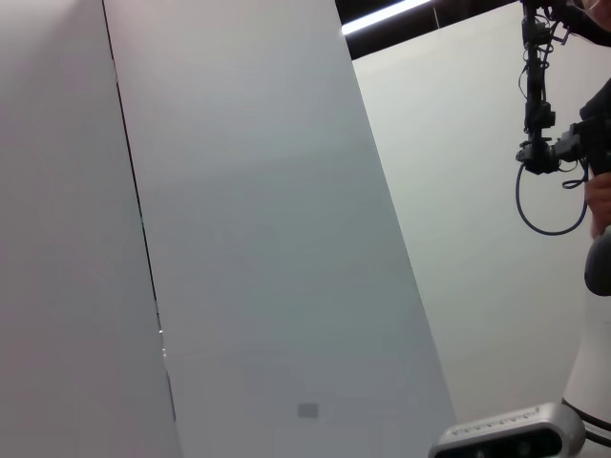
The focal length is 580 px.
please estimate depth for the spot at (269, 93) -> 3.2 feet
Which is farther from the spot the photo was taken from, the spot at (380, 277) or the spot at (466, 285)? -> the spot at (466, 285)
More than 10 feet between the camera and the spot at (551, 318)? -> no
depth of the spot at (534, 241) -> 6.9 feet
